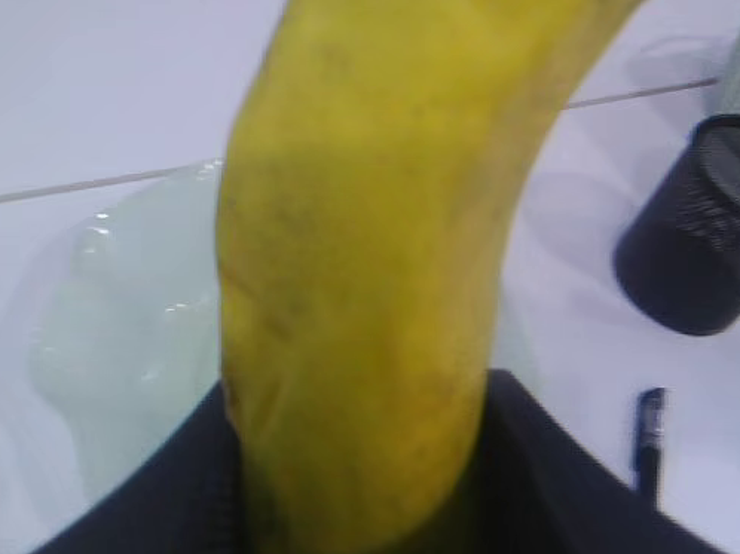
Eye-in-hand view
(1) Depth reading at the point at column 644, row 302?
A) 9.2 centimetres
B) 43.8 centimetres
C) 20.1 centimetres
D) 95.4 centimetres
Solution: B) 43.8 centimetres
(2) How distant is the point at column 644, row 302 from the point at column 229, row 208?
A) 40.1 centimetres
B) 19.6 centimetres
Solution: A) 40.1 centimetres
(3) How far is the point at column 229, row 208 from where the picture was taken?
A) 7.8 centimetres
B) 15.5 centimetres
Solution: A) 7.8 centimetres
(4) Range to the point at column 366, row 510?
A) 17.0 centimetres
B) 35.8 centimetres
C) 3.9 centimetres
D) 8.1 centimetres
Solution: D) 8.1 centimetres
